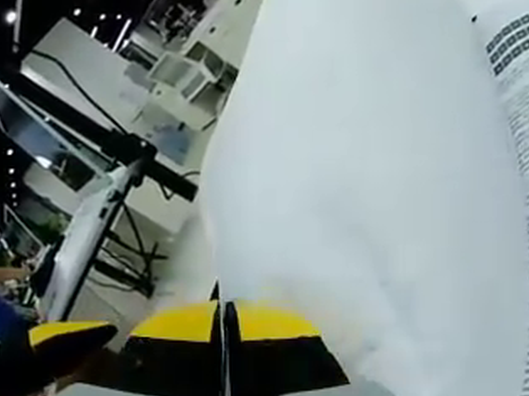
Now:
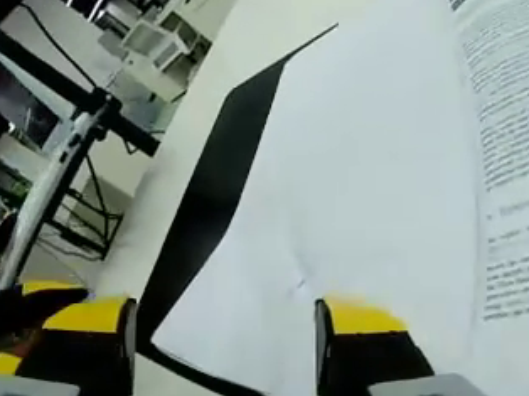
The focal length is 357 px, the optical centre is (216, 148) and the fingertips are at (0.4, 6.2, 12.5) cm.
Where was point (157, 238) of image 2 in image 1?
[202, 288]
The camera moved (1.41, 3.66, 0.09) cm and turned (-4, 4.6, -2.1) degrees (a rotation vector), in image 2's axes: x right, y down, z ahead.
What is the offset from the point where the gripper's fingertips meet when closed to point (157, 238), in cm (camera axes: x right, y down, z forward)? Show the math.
Same point in image 1: (202, 288)
Lens distortion: too large to triangulate
Depth by eye: about 37.6 cm
Right of the camera: about -6.5 cm
Down from the camera: about 9.8 cm
Offset = (right, down, depth) - fingertips = (-6.5, 9.8, 37.6) - (0.4, 6.2, 12.5) = (-6.9, 3.6, 25.1) cm
Between the fingers? no
